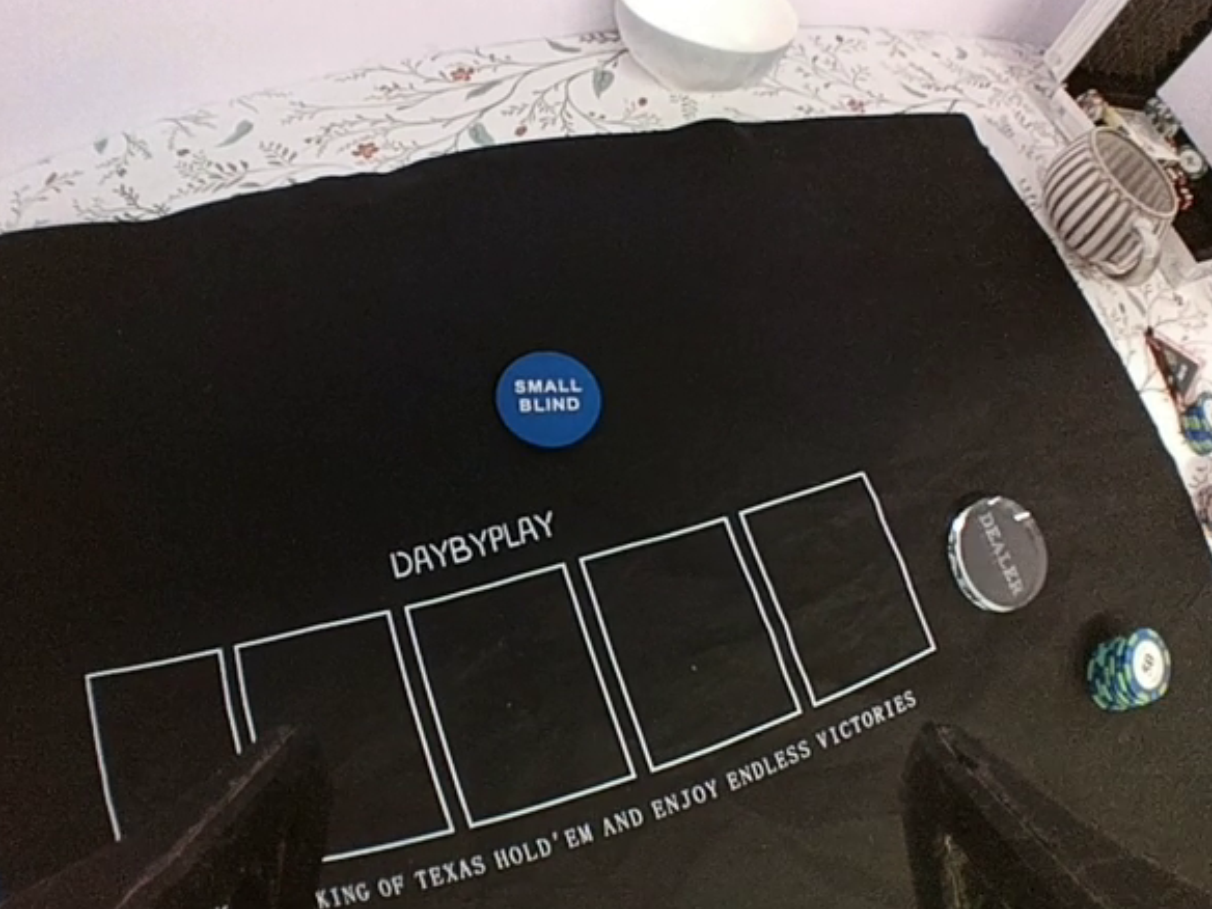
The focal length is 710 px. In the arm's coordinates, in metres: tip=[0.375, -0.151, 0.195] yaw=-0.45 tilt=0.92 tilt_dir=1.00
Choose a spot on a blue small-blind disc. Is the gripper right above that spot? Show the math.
Blue small-blind disc: at (548, 397)
Where the gripper would land: (545, 752)
Offset right in the picture ≈ -0.002 m
Offset up in the picture ≈ 0.159 m
Picture right, in the arm's axes = (cos(yaw), sin(yaw)) = (cos(-0.45), sin(-0.45)) = (0.900, -0.435)
Picture up, in the arm's axes = (-sin(yaw), cos(yaw)) = (0.435, 0.900)
Move = offset right × picture right + offset up × picture up = -0.002 × (0.900, -0.435) + 0.159 × (0.435, 0.900) = (0.067, 0.144) m
Goal = tip + move = (0.375, -0.151) + (0.067, 0.144) = (0.442, -0.007) m
Distance to move = √(0.067² + 0.144²) = 0.159 m
Lined up (within 0.02 m)? 0.159 ≥ 0.02, so no
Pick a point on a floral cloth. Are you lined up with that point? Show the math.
Floral cloth: at (378, 117)
Where the gripper would land: (545, 752)
Offset right in the picture ≈ -0.120 m
Offset up in the picture ≈ 0.350 m
Picture right, in the arm's axes = (cos(yaw), sin(yaw)) = (cos(-0.45), sin(-0.45)) = (0.900, -0.435)
Picture up, in the arm's axes = (-sin(yaw), cos(yaw)) = (0.435, 0.900)
Move = offset right × picture right + offset up × picture up = -0.120 × (0.900, -0.435) + 0.350 × (0.435, 0.900) = (0.044, 0.367) m
Goal = tip + move = (0.375, -0.151) + (0.044, 0.367) = (0.419, 0.216) m
Distance to move = √(0.044² + 0.367²) = 0.370 m
Lined up (within 0.02 m)? 0.370 ≥ 0.02, so no
